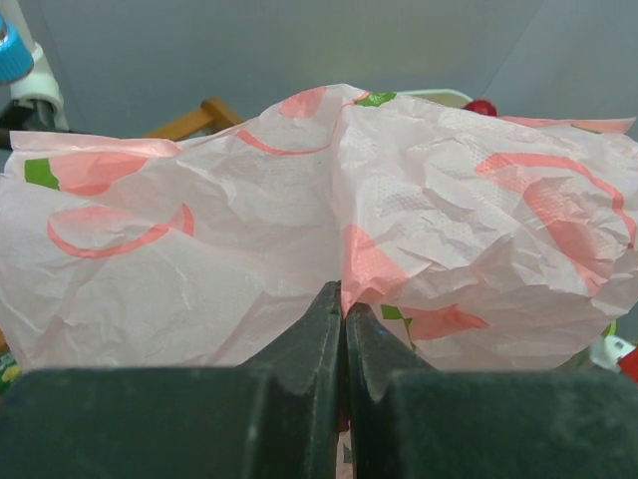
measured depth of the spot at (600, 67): 67.5 centimetres.
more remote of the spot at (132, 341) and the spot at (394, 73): The spot at (394, 73).
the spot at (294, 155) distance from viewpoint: 16.2 centimetres.
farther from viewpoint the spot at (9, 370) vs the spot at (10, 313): The spot at (9, 370).
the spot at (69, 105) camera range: 65.0 centimetres.
